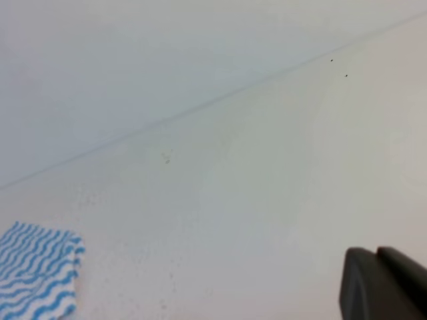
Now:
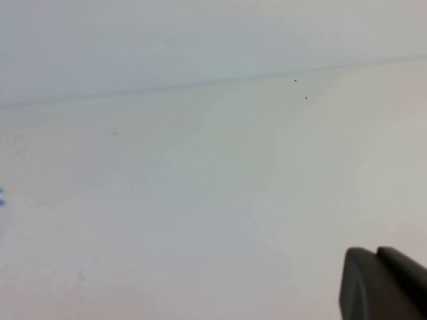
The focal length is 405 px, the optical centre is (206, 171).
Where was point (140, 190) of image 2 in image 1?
[195, 207]
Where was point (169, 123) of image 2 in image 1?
[209, 135]
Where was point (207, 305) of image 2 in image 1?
[281, 308]
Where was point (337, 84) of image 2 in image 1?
[372, 50]
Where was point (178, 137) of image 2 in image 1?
[221, 147]
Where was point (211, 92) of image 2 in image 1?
[244, 93]
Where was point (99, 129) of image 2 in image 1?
[146, 158]
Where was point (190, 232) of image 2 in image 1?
[250, 239]
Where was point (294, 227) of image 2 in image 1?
[354, 212]
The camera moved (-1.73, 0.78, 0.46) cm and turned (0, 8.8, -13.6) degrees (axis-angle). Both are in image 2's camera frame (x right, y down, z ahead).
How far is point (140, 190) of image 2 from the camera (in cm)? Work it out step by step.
Same point in image 1: (195, 207)
Lens distortion: small
With the camera's turn undone = (195, 207) rotated by (0, -8.8, 13.6) degrees = (124, 197)
Parallax in x = 124 - 140 = -16 px
Pixels from centre = 124 - 206 = -82 px
Depth = (focal length * move right - pixels from centre * move ahead) / parallax = (405 * (-1.73) - (-82) * 0.46) / (-16) = (-700.65 - (-37.72)) / (-16) = -662.93 / (-16) = 41.4 cm
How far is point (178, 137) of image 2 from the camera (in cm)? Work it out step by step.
Same point in image 1: (221, 147)
Lens distortion: small
With the camera's turn undone = (221, 147) rotated by (0, -8.8, 13.6) degrees = (164, 144)
Parallax in x = 164 - 178 = -14 px
Pixels from centre = 164 - 206 = -42 px
Depth = (focal length * move right - pixels from centre * move ahead) / parallax = (405 * (-1.73) - (-42) * 0.46) / (-14) = (-700.65 - (-19.32)) / (-14) = -681.33 / (-14) = 48.7 cm
